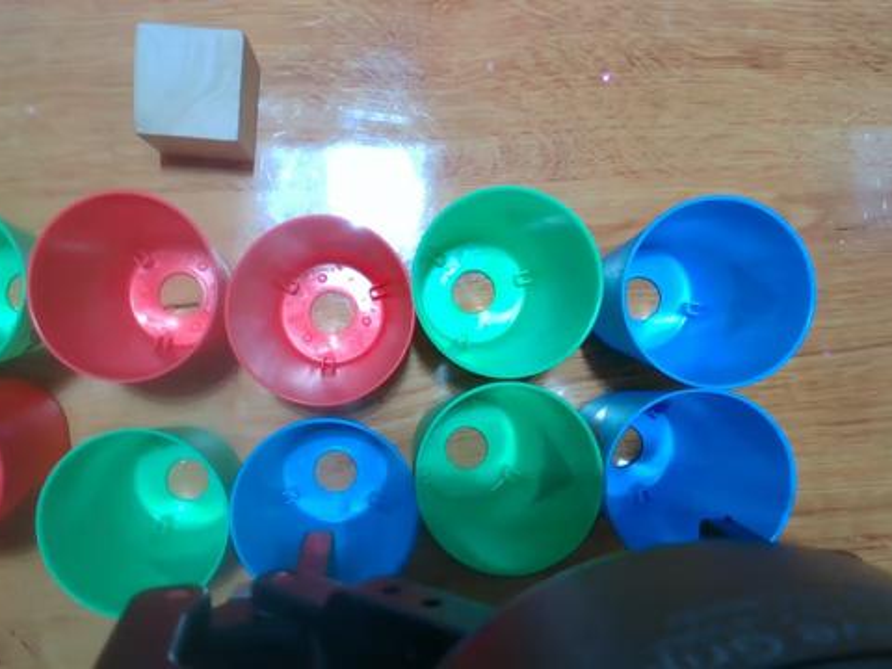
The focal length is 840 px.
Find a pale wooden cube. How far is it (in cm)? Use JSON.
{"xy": [194, 88], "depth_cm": 37.3}
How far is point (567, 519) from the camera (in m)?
0.350
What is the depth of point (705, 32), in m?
0.422
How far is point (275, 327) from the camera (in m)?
0.410
